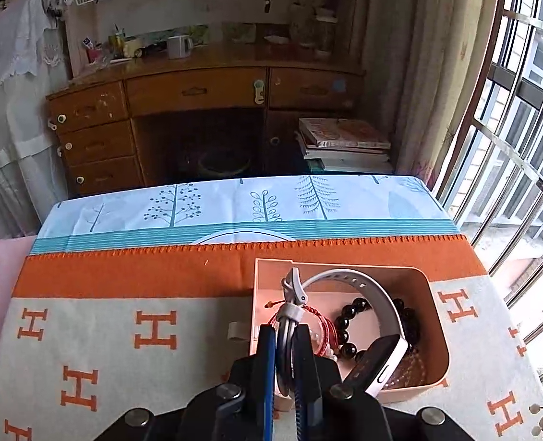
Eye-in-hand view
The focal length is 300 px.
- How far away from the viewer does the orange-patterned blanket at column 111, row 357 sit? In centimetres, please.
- Roughly 23.9 cm.
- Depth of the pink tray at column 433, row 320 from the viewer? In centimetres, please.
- Roughly 24.1 cm.
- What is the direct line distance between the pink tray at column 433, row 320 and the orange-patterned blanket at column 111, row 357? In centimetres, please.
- Roughly 31.9 cm.
